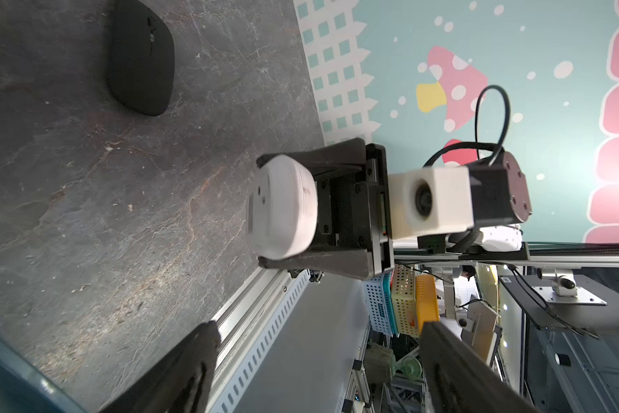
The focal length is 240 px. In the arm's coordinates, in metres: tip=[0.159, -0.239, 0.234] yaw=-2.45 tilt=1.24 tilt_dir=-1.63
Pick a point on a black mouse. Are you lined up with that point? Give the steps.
Black mouse: pixel (140, 71)
Spot straight below the gripper: (74, 309)
Gap right in the picture: about -0.006 m, after correcting for the viewing angle (in raw pixels, the point is right of the landing spot)
Gap up in the picture: about 0.208 m
Picture right, in the arm's axes = (cos(yaw), sin(yaw)) = (cos(-2.45), sin(-2.45)) = (-0.770, -0.638)
Picture up, in the arm's axes = (-sin(yaw), cos(yaw)) = (0.638, -0.770)
Move = gap right * picture right + gap up * picture up = -0.006 * (-0.770, -0.638) + 0.208 * (0.638, -0.770) = (0.137, -0.156) m
Target = tip + move = (0.159, -0.239) + (0.137, -0.156) = (0.296, -0.395) m
Length of the move = sqrt(0.137^2 + (-0.156)^2) = 0.208 m
Lined up (within 0.02 m)? 0.208 >= 0.02, so no
